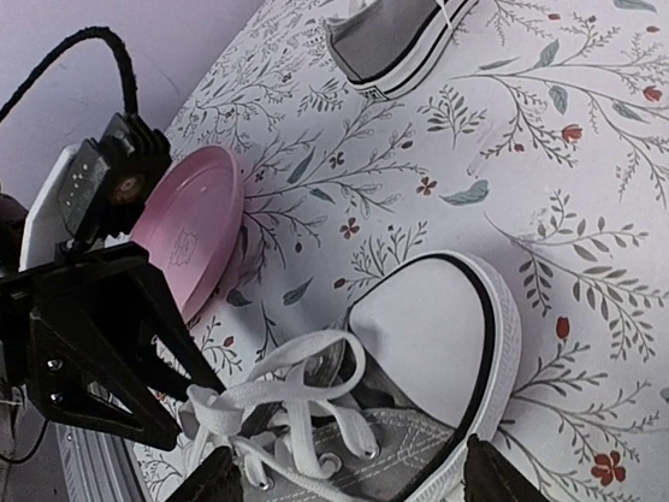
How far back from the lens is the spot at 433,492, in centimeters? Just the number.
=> 13.8
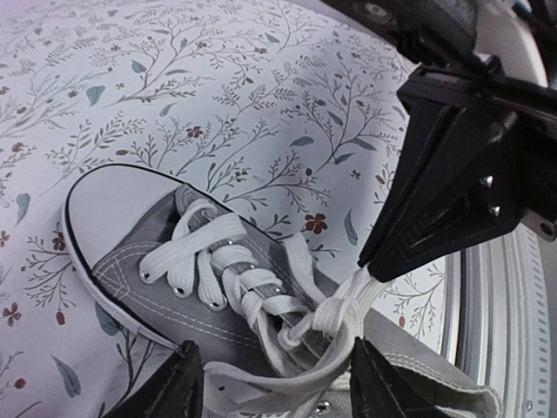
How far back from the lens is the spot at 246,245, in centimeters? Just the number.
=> 13.3
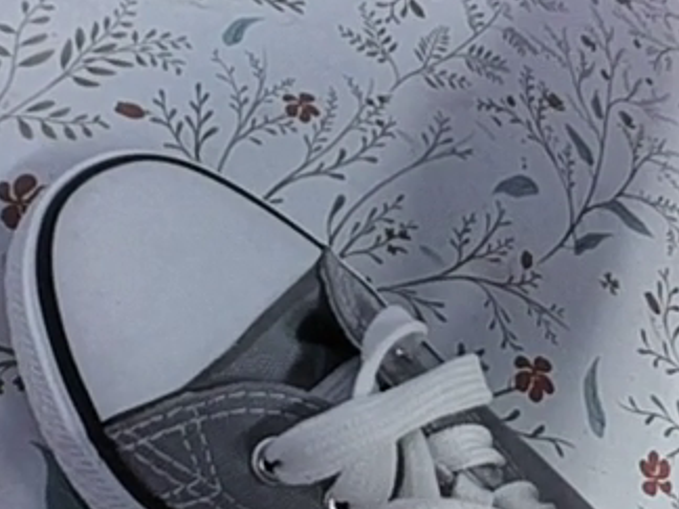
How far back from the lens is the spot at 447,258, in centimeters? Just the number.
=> 24.1
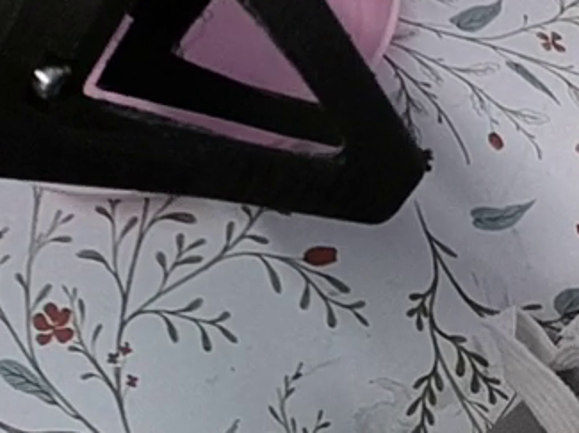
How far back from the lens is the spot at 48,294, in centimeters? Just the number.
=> 20.3
